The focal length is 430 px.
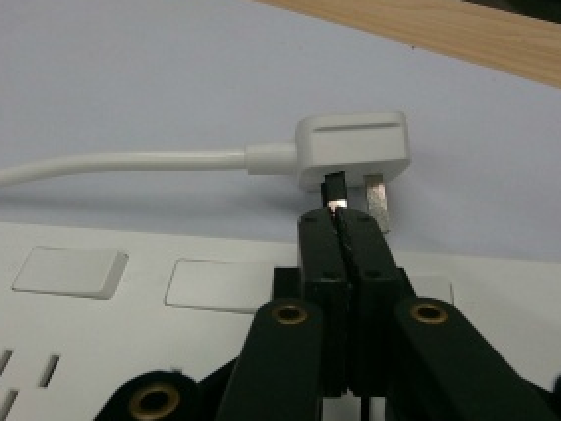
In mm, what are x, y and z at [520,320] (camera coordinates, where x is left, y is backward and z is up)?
(-58, -101, -27)

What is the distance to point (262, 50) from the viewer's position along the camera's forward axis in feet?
0.740

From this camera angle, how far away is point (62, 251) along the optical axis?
125mm

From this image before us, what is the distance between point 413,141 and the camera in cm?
17.6

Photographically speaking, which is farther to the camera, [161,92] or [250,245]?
[161,92]

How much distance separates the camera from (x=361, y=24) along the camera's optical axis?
0.274 m

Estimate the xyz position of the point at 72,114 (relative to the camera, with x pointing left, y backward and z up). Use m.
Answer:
(0.097, -0.206, 0.045)

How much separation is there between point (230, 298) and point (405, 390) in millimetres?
55

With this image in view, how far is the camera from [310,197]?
0.532 feet

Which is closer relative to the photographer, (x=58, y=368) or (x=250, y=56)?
(x=58, y=368)

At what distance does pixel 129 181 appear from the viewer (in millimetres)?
175

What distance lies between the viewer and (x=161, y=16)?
25.6 centimetres

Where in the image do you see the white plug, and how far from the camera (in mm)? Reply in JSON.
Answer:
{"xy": [355, 149], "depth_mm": 131}

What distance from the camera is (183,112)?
200 mm

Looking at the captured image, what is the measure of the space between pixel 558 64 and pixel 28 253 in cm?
26.9

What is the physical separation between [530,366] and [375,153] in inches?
2.74

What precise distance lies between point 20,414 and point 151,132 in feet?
0.408
